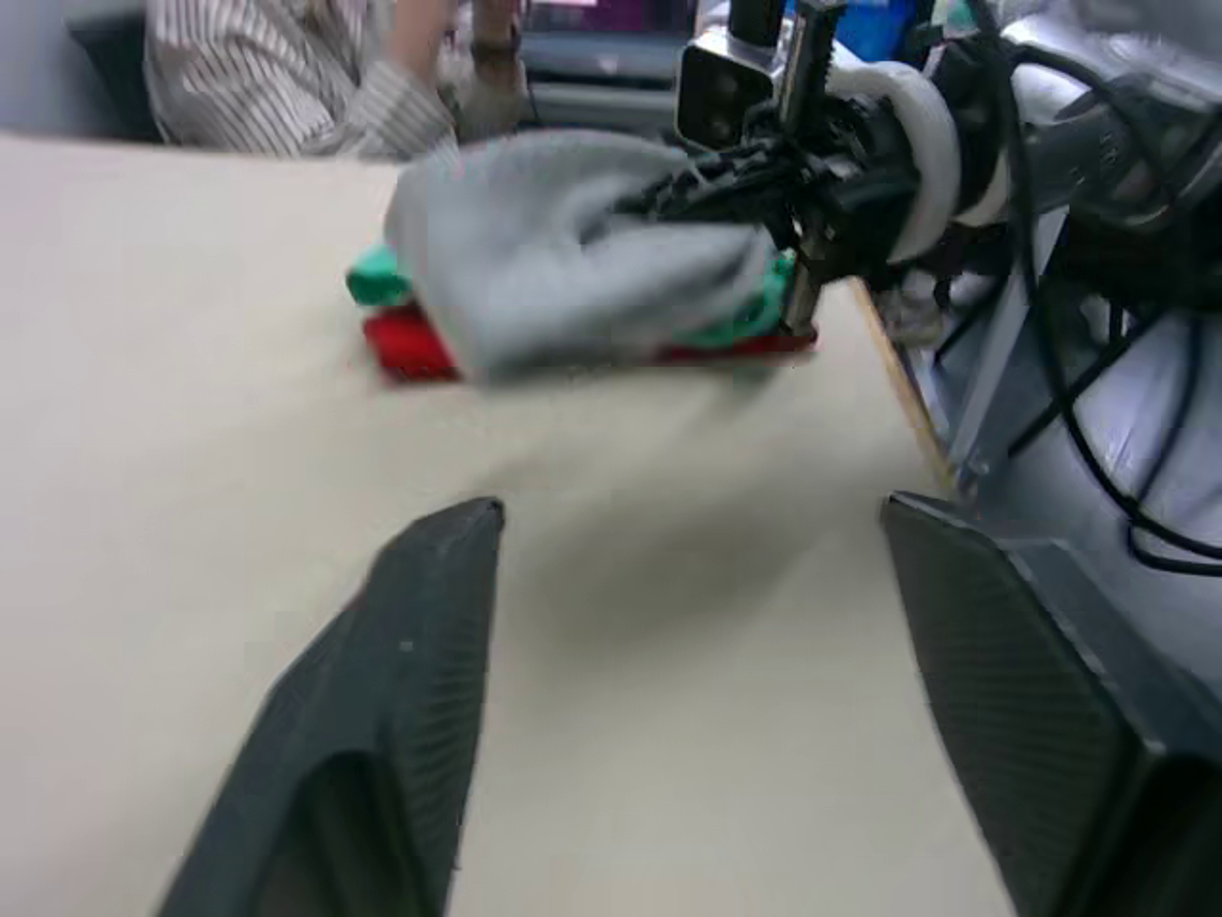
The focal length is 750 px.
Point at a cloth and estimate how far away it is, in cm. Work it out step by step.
Position in the image: (281, 77)
Endpoints: (146, 79), (476, 79)
Span in the image = 476 - 146 = 330 px
Actual span: about 38.5 cm
Depth = focal length * actual span / span in the image = 750 * 38.5 / 330 = 87.5 cm
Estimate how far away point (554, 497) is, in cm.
28.9
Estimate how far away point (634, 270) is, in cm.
21.5
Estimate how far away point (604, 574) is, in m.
0.26
